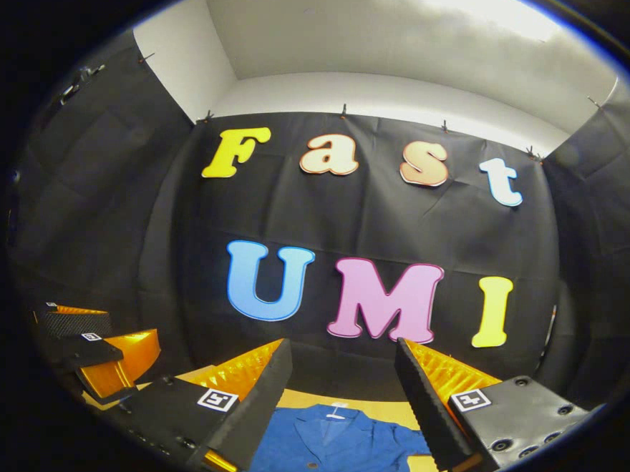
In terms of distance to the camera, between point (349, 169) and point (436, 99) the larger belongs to point (436, 99).
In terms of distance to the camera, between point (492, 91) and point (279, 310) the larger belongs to point (492, 91).
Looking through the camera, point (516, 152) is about 83.9 centimetres away.
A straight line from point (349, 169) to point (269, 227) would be 41.4 centimetres long.
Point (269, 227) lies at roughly 84.7 centimetres from the camera.
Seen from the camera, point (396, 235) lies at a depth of 75.6 centimetres.
